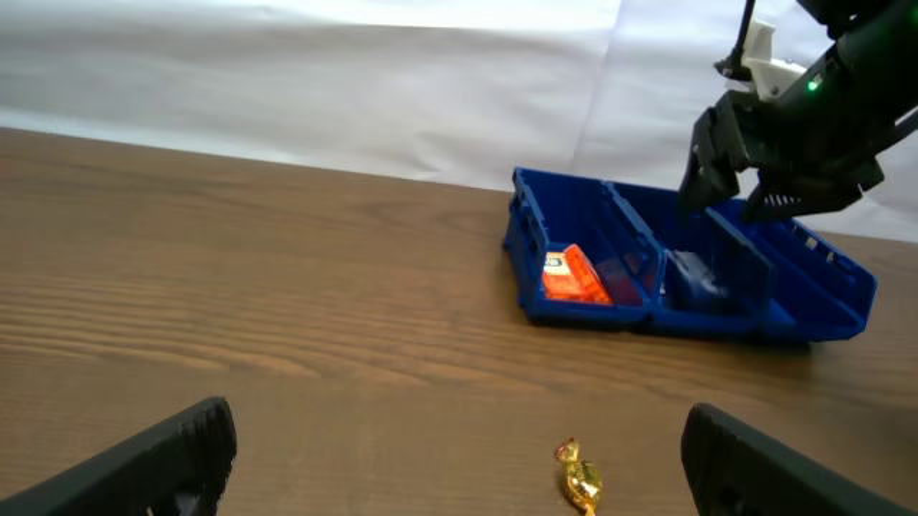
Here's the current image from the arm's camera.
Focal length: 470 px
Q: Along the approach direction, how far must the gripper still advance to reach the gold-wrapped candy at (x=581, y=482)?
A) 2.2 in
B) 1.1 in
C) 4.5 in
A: C)
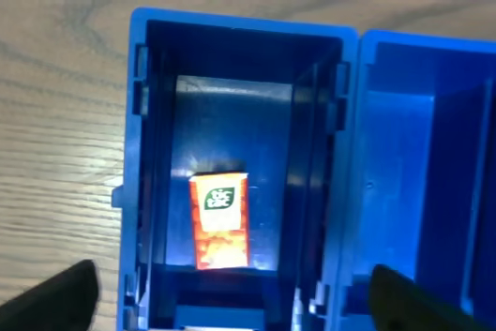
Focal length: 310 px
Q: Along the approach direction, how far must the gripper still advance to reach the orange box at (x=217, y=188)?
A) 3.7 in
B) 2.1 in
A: A)
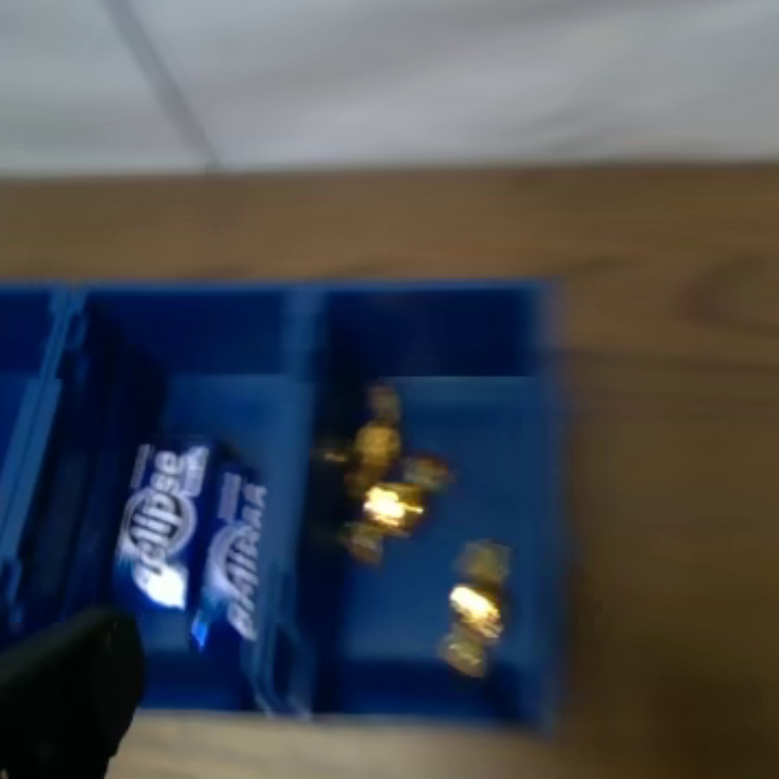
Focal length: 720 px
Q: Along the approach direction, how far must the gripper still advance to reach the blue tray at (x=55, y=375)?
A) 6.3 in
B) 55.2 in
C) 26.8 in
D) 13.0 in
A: A)
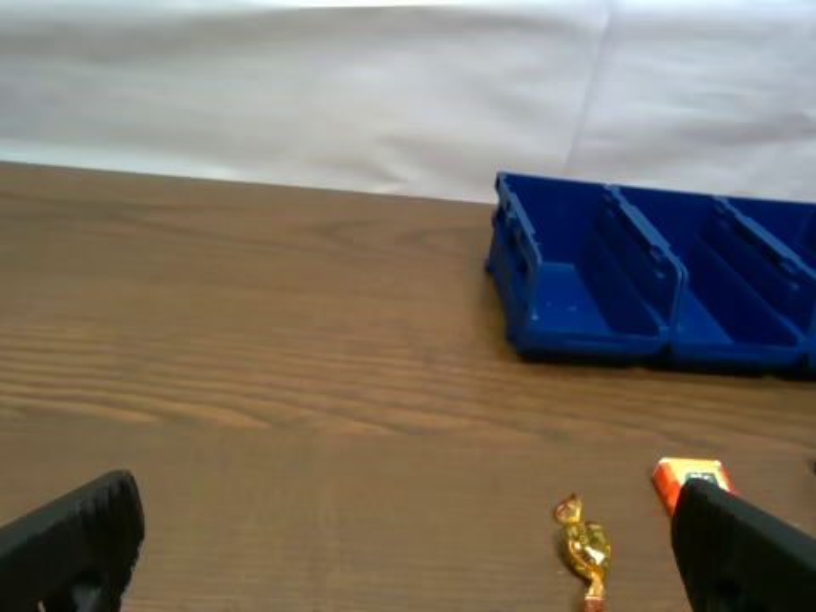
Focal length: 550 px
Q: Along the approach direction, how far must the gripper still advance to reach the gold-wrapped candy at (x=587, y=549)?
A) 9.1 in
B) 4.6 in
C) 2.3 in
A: B)
